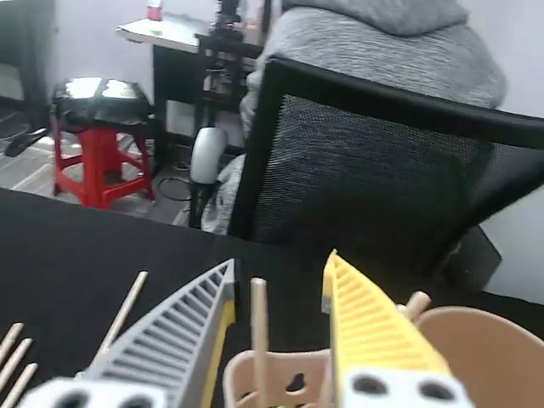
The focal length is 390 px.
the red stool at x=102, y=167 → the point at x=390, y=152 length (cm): 126.4
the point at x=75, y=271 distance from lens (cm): 40.7
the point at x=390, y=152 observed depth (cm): 51.1
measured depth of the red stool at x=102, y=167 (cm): 149.6
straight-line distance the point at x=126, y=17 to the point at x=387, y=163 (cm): 173.0
